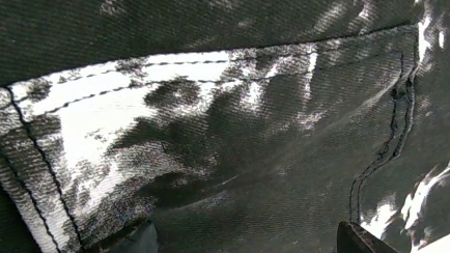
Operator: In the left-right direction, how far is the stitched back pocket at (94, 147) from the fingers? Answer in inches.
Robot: 1.6 to the left
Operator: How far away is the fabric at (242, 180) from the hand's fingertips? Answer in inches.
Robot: 0.7
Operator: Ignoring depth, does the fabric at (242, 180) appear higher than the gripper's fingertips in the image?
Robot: yes
